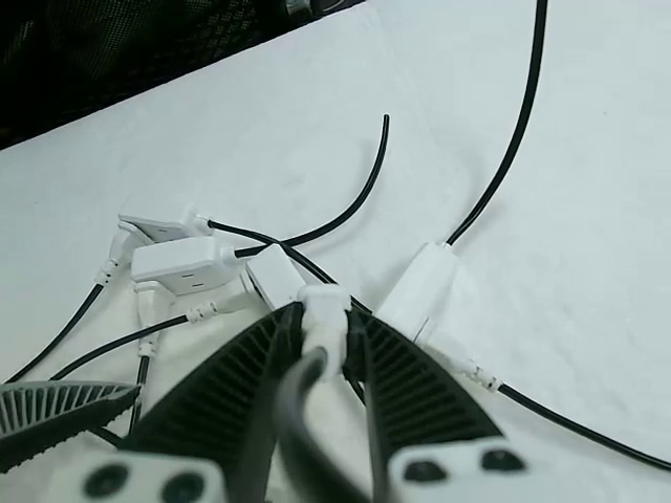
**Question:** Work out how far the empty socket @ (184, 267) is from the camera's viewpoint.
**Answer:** 24.5 cm

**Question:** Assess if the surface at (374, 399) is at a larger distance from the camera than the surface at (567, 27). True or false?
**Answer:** false

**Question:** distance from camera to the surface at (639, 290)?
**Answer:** 20.8 cm

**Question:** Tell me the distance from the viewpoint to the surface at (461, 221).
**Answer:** 24.8 cm

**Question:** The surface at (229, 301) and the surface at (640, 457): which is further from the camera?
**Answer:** the surface at (229, 301)

